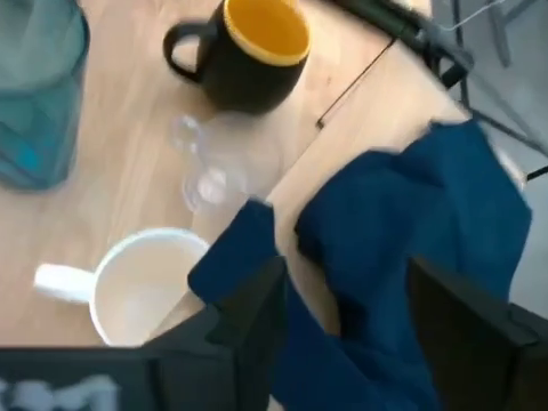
How far back from the lens is the point at <13, 146>, in cm? Leave out the unit.
23.8
Measured from the camera, is the point at <177, 115> farther than the point at <322, 58>? Yes or no?
no
I'd like the distance from the camera to the point at <144, 317>. In cm, please. Leave out the unit.
25.3
Which sits in front relative to the camera, the point at <192, 162> or the point at <349, 159>?
point at <349, 159>
